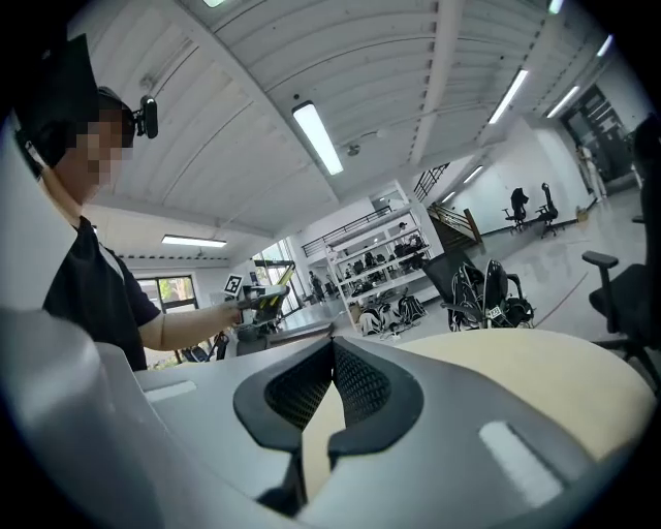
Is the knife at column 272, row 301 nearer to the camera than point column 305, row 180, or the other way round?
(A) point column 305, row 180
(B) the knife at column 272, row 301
(B)
